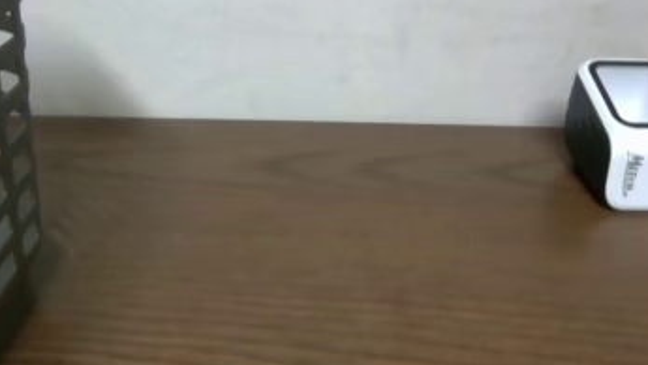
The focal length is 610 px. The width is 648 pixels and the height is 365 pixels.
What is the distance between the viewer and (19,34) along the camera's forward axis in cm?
29.9

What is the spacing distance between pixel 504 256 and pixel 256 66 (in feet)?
0.942

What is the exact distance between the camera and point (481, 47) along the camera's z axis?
56.6 cm

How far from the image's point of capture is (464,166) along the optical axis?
1.801ft

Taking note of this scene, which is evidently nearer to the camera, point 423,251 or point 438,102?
point 423,251

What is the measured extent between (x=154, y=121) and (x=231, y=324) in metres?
0.318

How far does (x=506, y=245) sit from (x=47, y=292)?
312mm

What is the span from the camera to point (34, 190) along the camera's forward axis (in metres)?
0.333

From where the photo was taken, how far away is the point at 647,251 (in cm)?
44.1

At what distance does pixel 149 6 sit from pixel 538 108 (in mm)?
374

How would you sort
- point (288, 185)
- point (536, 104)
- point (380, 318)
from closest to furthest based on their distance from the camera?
point (380, 318) → point (288, 185) → point (536, 104)

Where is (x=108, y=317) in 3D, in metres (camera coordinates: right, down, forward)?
(-0.130, 0.081, 0.361)

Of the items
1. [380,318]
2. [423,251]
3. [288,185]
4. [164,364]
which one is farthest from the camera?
[288,185]

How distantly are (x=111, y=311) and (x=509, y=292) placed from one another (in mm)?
251

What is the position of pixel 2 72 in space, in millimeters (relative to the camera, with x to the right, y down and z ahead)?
(-161, -55, 305)

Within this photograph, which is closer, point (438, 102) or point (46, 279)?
point (46, 279)

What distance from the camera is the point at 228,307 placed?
37.1 cm

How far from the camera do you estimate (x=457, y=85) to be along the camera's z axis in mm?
584

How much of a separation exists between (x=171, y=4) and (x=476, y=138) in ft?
1.016

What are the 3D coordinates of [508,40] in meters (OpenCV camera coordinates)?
(0.167, -0.128, 0.562)

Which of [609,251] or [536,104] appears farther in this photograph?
[536,104]

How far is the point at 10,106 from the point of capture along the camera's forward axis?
294 mm

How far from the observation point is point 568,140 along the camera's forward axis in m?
0.544
